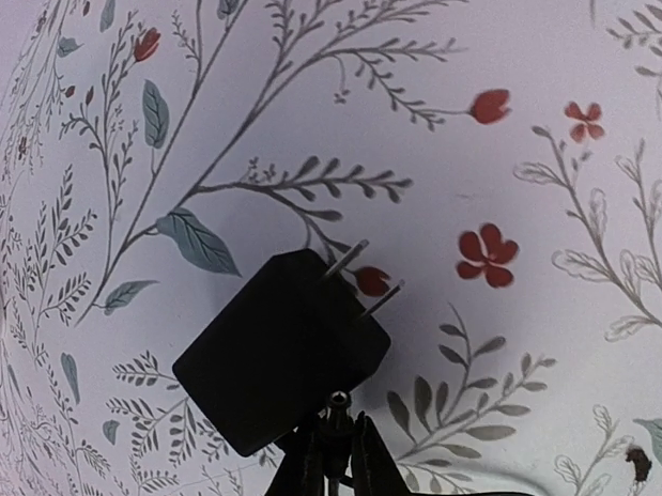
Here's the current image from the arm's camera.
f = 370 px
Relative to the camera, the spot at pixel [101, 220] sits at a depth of 0.137 m.
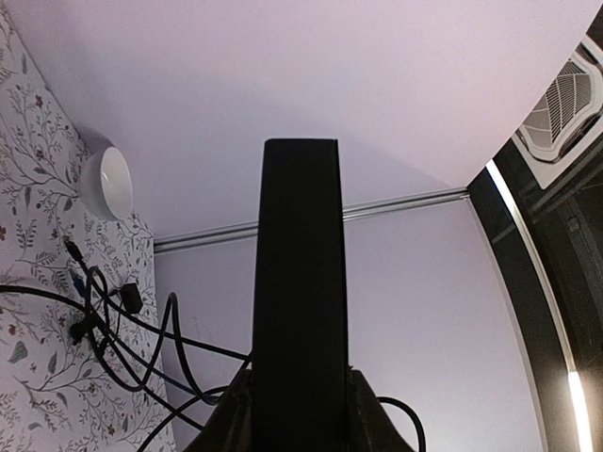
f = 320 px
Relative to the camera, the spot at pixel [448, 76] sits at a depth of 0.493 m.
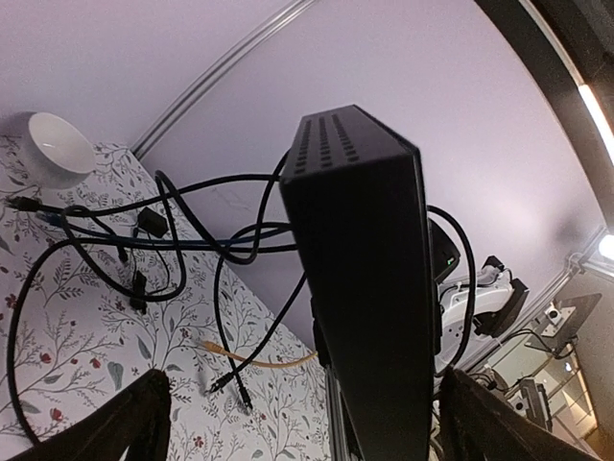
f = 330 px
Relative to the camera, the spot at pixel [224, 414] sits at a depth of 0.360 m.
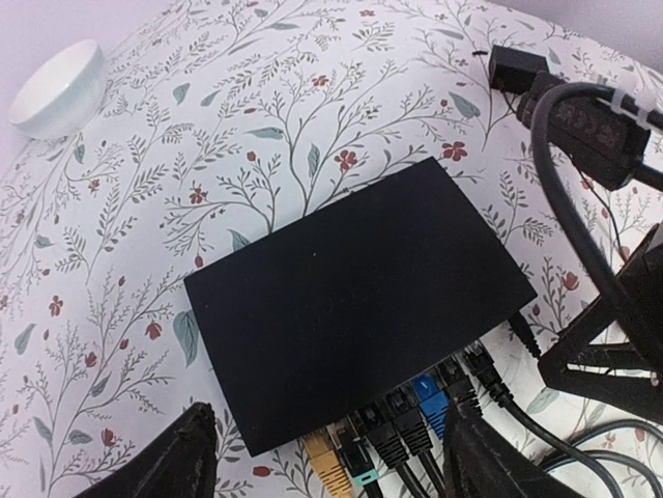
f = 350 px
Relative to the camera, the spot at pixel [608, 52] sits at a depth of 0.273 m.
